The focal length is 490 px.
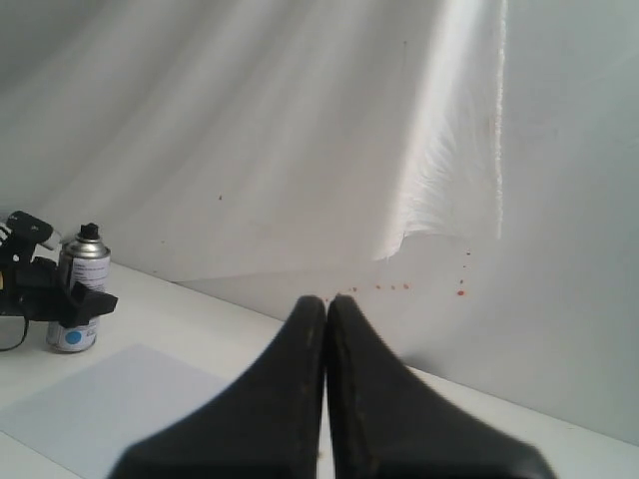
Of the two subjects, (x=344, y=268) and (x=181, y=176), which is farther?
(x=181, y=176)

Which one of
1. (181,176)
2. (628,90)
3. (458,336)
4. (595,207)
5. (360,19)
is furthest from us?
(181,176)

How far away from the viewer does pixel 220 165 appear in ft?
2.71

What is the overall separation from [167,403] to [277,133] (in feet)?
1.36

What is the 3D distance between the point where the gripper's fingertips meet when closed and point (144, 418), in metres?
0.52

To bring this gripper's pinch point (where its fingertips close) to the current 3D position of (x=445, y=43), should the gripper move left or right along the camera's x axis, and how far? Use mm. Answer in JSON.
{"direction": "right", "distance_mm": 164}

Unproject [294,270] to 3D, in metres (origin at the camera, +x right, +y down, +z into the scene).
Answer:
(-0.041, 0.084, 0.816)

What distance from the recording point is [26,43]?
0.96m

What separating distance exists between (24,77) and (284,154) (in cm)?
59.0

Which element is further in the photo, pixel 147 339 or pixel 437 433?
pixel 147 339

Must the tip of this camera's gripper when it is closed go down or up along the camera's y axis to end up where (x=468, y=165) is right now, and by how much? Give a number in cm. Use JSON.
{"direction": "up", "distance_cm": 11.0}

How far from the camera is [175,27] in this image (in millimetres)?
810

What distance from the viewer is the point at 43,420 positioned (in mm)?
529

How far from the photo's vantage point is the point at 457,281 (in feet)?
2.37

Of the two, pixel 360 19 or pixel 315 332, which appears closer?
pixel 315 332

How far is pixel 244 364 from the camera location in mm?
699

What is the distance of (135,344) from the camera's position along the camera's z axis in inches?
27.61

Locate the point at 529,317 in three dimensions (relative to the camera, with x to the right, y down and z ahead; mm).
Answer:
(296, 137, 694)

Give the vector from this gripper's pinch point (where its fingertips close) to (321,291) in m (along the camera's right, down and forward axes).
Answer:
(0.004, 0.084, 0.687)

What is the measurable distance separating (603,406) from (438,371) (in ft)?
0.73

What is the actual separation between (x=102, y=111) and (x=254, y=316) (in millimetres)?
467

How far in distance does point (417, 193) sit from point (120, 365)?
1.518 ft

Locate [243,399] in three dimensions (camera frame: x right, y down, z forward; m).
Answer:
(-0.011, 0.026, 0.071)

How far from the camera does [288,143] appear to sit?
2.523 feet

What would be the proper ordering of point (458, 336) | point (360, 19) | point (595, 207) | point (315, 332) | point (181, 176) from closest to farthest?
point (315, 332), point (595, 207), point (360, 19), point (458, 336), point (181, 176)

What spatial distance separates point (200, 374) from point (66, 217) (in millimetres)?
532

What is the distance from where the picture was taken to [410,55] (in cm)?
66.3
